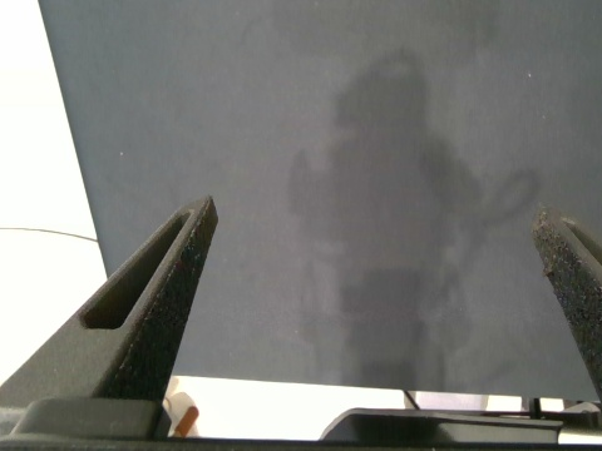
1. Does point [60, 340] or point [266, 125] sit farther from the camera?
point [266, 125]
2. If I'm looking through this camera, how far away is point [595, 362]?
86mm
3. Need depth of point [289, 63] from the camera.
270mm
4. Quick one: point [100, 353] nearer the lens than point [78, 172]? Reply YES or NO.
YES
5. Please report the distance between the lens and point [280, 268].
323mm
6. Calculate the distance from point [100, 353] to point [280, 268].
250mm
